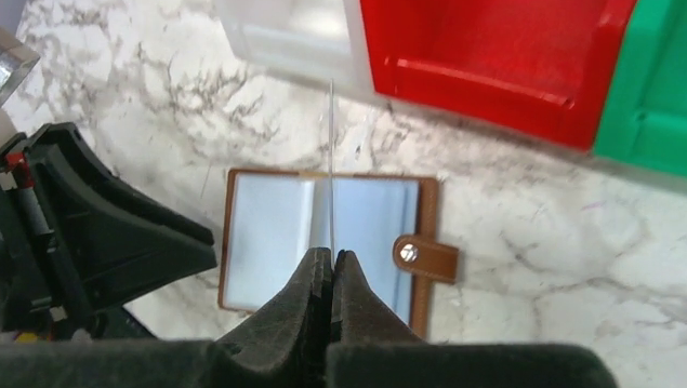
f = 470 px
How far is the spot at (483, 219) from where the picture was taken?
26.4cm
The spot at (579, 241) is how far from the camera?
23.8cm
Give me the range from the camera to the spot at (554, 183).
24.8cm
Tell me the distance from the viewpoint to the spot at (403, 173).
29.3cm
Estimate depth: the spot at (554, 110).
21.0cm
